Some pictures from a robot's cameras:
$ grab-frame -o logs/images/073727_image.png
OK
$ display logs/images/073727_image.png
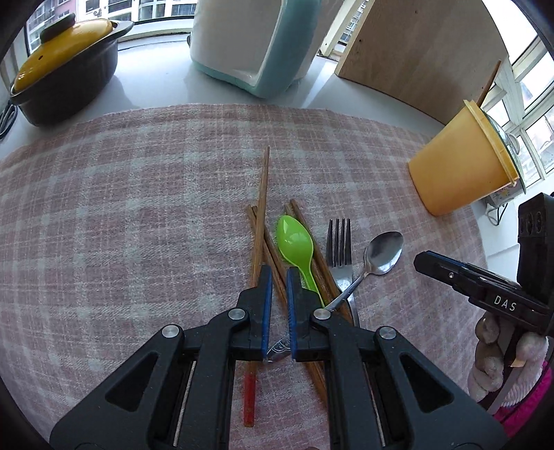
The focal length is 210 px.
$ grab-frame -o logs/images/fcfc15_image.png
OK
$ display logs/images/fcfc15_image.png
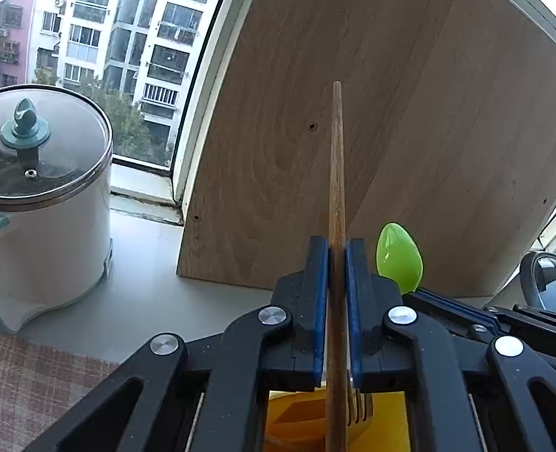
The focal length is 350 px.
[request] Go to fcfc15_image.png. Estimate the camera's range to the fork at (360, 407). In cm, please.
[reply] 19.4 centimeters.
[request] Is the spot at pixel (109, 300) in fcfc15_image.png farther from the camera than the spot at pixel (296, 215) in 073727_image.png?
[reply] Yes.
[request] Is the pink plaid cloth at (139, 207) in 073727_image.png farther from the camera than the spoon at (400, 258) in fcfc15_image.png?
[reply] No.
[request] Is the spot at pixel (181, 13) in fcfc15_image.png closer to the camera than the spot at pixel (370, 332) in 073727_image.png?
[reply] No.
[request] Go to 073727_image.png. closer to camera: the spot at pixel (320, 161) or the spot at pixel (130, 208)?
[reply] The spot at pixel (130, 208).
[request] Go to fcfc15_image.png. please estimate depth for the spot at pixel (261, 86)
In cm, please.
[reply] 27.6 centimeters.
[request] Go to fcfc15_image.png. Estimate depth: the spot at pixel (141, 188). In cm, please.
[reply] 43.7 centimeters.
